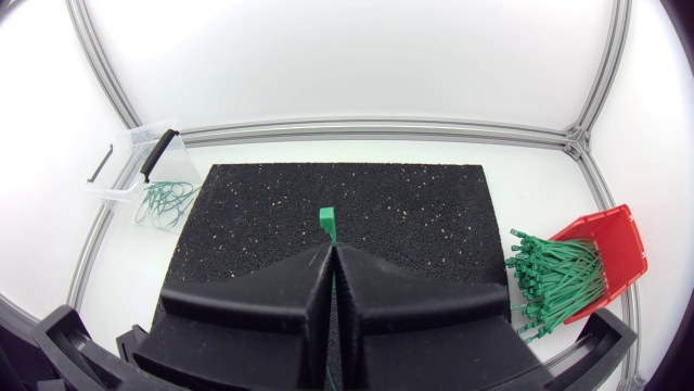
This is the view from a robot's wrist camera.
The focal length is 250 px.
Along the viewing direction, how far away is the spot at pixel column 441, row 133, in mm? 510
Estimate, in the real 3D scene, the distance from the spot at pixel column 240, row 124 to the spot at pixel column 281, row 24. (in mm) 285
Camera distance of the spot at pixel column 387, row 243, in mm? 374
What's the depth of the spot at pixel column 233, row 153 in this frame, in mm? 574
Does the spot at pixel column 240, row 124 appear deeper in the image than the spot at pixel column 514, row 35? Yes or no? Yes.
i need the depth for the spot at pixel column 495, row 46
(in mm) 363
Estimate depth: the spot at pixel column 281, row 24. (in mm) 396
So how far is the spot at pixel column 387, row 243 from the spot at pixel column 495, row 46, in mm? 439
